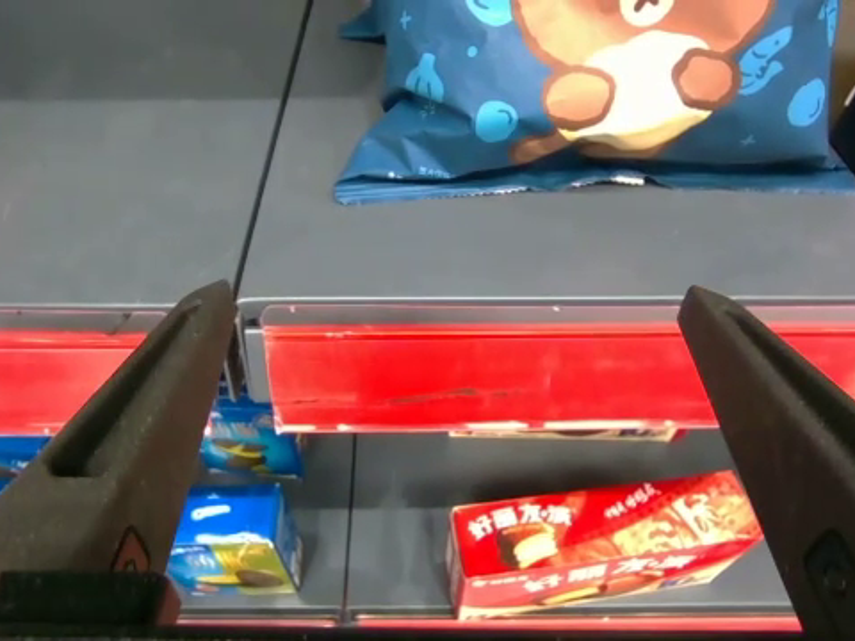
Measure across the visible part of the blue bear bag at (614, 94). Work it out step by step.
Actual size ≈ 16.3 cm
Edges: (383, 101), (826, 89)
Apparent size = √((826 - 383)² + (101 - 89)²) = 443 px
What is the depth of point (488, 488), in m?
0.576
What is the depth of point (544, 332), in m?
0.192
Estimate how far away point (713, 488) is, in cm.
46.3
